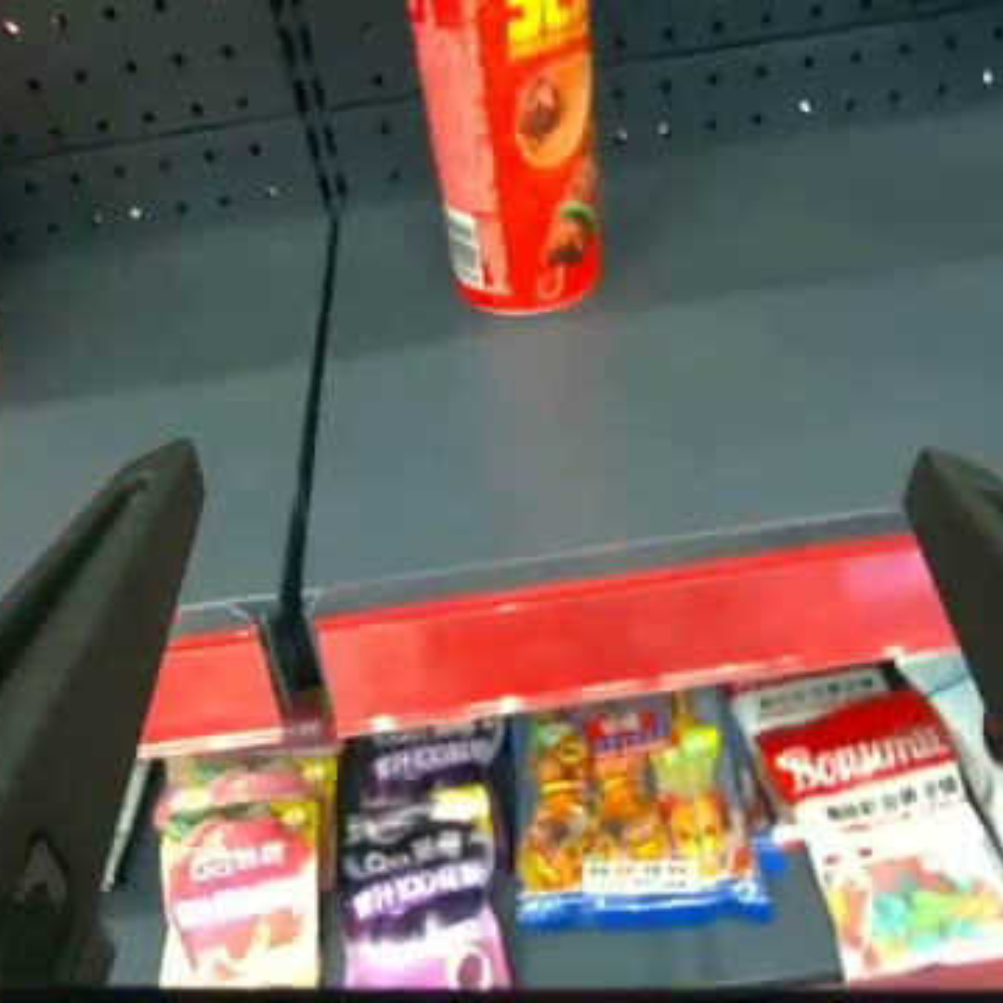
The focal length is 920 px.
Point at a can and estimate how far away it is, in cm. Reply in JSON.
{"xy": [502, 45], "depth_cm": 32.4}
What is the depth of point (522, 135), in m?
0.346
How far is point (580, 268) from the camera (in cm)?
39.3
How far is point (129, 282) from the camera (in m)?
0.473
